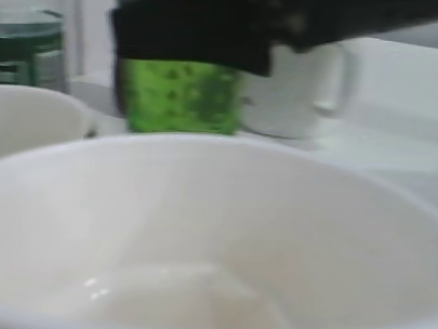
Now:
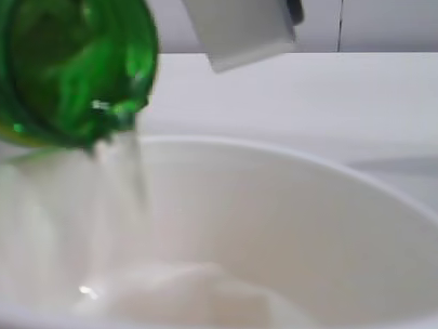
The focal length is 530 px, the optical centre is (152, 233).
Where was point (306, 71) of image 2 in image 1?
out of view
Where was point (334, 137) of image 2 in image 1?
out of view
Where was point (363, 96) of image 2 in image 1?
out of view
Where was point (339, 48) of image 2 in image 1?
out of view
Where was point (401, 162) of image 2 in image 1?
out of view
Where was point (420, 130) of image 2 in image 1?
out of view
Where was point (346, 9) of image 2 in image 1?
out of view
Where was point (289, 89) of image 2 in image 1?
out of view
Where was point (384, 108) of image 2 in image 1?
out of view
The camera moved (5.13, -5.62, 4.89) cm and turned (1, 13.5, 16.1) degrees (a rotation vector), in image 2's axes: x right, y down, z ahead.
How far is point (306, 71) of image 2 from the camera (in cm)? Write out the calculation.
Same point in image 1: out of view, so can't triangulate
Depth: about 56.7 cm
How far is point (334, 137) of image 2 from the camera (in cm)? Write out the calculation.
Same point in image 1: out of view, so can't triangulate
Depth: about 42.1 cm
